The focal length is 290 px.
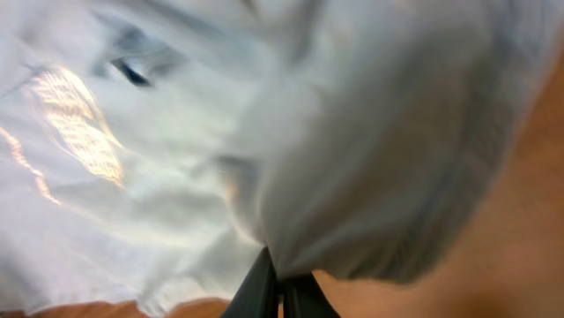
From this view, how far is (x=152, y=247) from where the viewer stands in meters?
0.221

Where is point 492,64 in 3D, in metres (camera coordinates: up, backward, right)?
(0.038, -0.116, 0.088)

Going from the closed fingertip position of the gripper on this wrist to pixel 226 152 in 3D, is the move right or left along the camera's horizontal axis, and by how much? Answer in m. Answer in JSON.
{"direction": "left", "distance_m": 0.031}

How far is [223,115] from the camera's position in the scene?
163 millimetres

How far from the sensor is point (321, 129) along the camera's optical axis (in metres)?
0.148

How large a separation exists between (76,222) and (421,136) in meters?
0.266

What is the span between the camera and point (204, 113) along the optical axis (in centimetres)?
16.6

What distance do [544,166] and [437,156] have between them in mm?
42

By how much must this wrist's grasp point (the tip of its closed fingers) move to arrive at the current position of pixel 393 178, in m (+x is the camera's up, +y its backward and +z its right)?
(0.024, -0.053, 0.059)

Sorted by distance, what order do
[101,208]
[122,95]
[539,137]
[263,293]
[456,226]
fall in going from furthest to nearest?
[101,208] → [122,95] → [456,226] → [539,137] → [263,293]

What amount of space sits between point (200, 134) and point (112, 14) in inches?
3.18

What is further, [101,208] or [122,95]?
[101,208]

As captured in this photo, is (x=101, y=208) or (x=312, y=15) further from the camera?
(x=101, y=208)

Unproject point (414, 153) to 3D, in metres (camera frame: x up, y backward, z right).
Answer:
(0.002, -0.142, 0.067)

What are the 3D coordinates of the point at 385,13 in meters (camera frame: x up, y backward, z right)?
(0.060, -0.118, 0.044)

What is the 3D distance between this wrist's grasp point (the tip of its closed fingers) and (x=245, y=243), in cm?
10.3

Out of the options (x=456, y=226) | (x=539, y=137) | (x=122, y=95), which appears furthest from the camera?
(x=122, y=95)

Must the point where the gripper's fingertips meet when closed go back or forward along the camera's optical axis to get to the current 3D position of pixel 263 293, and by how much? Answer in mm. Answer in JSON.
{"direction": "back", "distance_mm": 32}

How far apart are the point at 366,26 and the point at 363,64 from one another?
0.016 meters

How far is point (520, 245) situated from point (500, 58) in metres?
0.094

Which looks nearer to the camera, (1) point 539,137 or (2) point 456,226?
(1) point 539,137

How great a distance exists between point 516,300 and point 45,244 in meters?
0.360

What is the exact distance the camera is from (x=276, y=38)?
0.453ft

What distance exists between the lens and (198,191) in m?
0.186

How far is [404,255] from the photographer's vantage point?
16.3cm

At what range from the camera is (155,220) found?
209 millimetres

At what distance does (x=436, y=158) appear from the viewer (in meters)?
0.140
